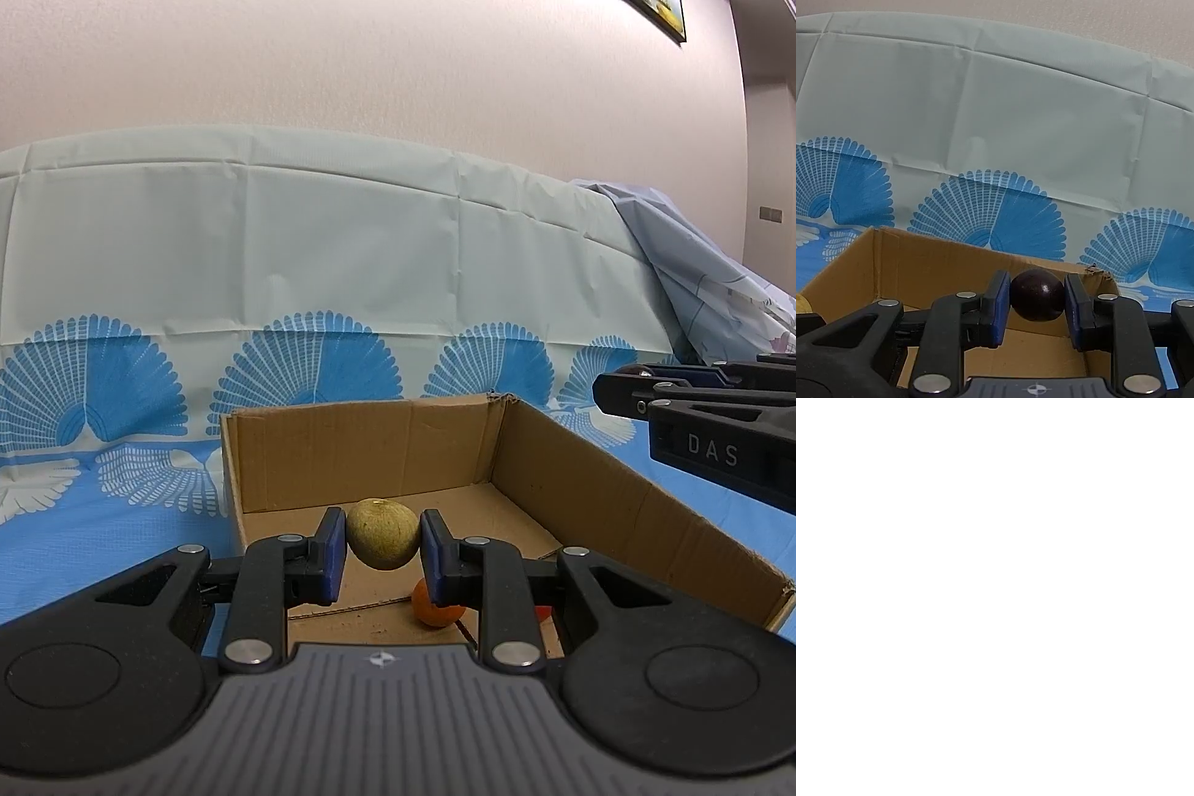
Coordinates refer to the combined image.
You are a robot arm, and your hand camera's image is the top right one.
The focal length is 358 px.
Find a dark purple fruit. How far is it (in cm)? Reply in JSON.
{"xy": [1037, 301], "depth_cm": 12.7}
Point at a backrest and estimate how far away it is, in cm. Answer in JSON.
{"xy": [994, 116], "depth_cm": 58.6}
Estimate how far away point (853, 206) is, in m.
0.567
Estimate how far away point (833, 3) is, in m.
0.654
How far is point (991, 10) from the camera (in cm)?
69.6
